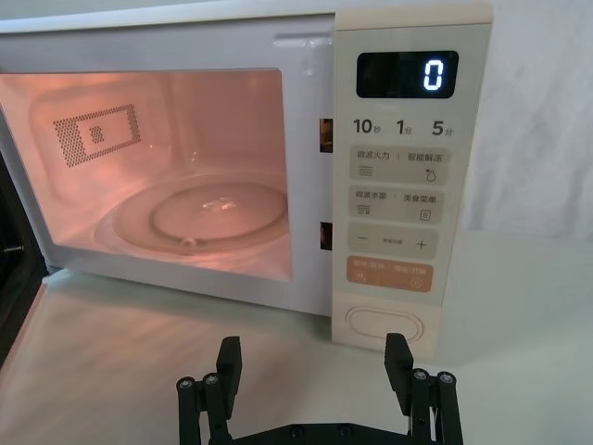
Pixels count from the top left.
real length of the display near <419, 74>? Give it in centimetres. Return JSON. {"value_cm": 5.2}
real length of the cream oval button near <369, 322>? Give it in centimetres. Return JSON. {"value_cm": 5.7}
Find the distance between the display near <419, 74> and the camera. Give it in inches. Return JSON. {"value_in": 7.8}
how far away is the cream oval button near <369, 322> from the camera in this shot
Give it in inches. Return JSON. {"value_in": 11.0}
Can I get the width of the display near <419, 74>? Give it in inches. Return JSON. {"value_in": 0.9}
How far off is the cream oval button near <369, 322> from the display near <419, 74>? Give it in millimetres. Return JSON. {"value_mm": 177}
